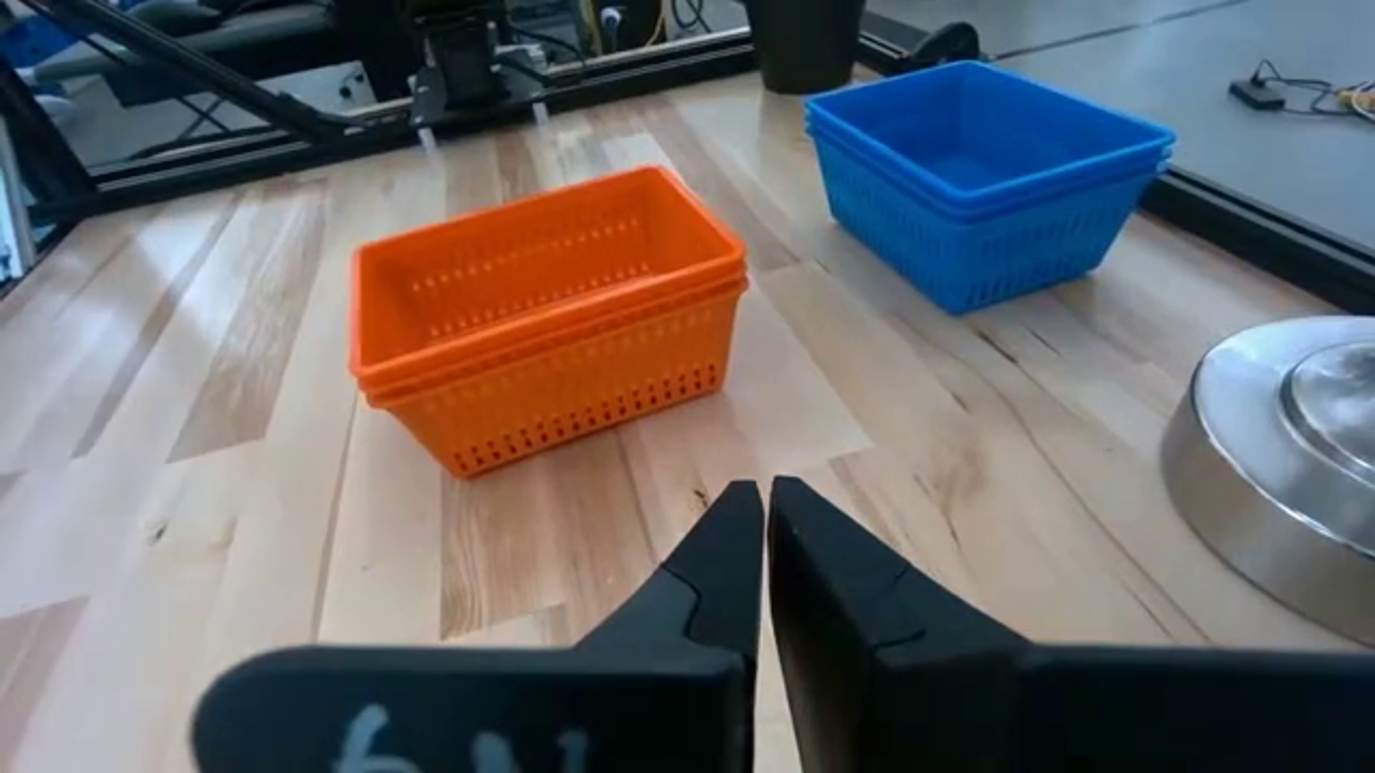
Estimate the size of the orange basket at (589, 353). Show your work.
Physical span ≈ 14.9 cm
Edges: (358, 377), (744, 265)
Apparent span = √((744 - 358)² + (377 - 265)²) = 402 px
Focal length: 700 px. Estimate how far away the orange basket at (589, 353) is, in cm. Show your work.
Depth = focal length · physical span / apparent span = 700 · 14.9 / 402 = 25.9 cm
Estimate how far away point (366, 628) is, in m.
0.244
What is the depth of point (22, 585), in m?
0.278
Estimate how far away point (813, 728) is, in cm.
8.0
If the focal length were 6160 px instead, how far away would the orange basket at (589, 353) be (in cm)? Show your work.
Depth = focal length · physical span / apparent span = 6160 · 14.9 / 402 = 228.3 cm
